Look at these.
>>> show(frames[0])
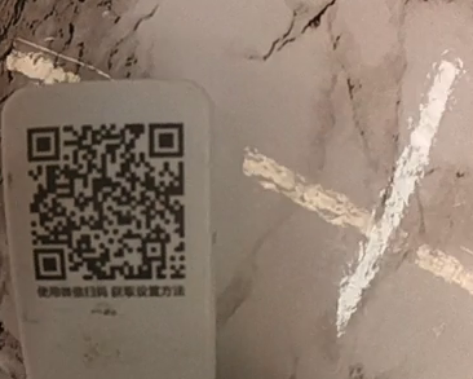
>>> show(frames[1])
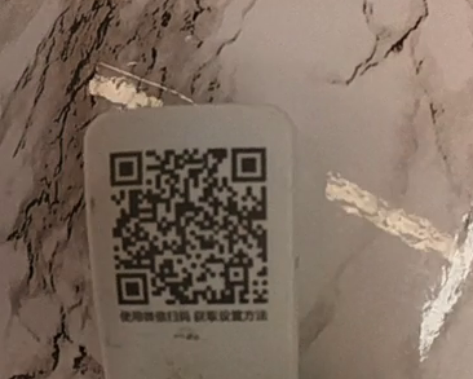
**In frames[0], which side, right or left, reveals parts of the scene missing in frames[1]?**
Right.

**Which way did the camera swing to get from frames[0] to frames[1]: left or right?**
Left.

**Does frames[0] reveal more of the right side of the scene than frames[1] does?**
Yes.

